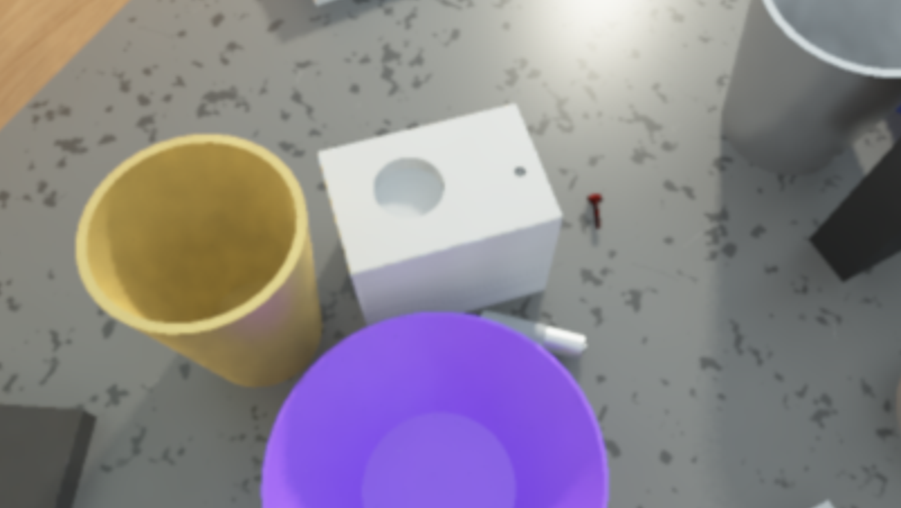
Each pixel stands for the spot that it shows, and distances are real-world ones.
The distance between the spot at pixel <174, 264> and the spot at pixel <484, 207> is 119mm.
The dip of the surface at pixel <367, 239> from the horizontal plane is 0°.
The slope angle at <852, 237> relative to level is 90°.
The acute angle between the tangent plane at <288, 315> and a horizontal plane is 83°.
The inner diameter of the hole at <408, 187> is 26mm.
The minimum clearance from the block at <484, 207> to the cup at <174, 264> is 11mm.
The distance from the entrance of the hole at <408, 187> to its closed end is 8mm.
